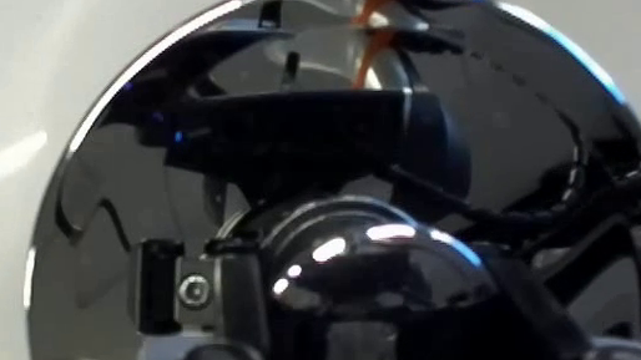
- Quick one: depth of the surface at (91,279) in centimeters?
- 18.3 centimeters
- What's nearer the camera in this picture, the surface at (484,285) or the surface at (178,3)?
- the surface at (484,285)
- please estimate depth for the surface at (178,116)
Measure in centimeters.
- 18.4 centimeters
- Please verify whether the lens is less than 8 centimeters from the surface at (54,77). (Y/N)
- N
